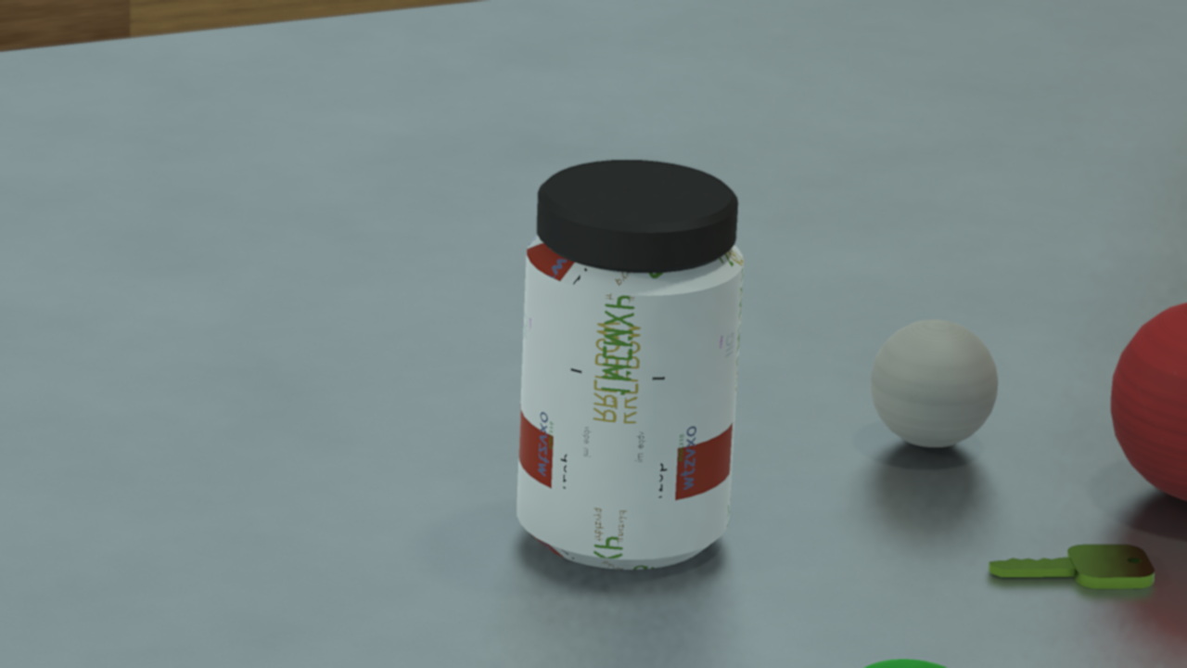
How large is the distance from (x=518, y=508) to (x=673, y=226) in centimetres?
10.8

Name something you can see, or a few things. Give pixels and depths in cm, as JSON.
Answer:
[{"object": "key", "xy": [1087, 566], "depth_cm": 124.8}, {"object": "jar", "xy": [630, 364], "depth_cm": 121.1}]

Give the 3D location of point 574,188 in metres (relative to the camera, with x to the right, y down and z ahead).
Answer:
(-0.005, -0.042, 1.224)

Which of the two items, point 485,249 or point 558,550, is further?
point 485,249

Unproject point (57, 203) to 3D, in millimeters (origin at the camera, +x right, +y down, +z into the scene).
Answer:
(-189, -46, 1505)

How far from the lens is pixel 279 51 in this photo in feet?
5.494

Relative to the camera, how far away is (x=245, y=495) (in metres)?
1.279

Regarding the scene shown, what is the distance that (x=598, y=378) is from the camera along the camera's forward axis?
1.214 m

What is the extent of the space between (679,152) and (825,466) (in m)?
0.289

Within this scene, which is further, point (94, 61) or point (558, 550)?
point (94, 61)

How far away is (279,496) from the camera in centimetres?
127.9

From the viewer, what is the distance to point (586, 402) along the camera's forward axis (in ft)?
3.997

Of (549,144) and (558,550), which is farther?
(549,144)

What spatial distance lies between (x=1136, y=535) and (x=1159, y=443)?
29mm

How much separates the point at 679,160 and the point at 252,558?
15.10 inches

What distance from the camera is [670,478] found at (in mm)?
1227

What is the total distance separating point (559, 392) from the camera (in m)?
1.222

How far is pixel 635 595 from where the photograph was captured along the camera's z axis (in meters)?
1.226
